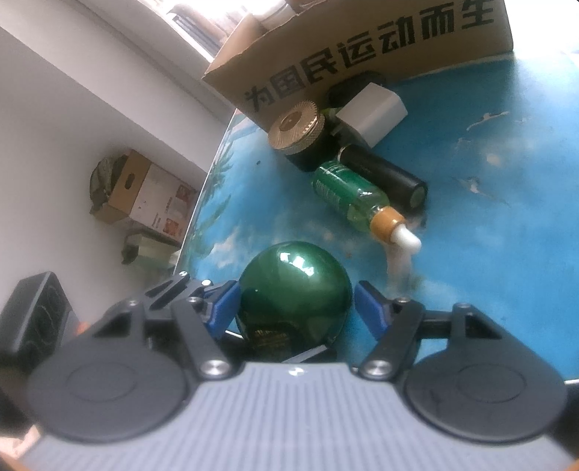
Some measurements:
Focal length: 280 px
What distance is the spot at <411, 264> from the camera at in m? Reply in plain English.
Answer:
Looks like 0.166 metres.
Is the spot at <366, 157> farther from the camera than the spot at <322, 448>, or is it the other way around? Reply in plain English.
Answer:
It would be the spot at <366, 157>.
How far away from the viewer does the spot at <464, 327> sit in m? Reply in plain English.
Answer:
The depth is 0.071 metres.
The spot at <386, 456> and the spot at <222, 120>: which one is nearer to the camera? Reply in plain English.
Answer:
That's the spot at <386, 456>.
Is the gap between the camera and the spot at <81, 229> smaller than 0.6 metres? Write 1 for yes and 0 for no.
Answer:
0
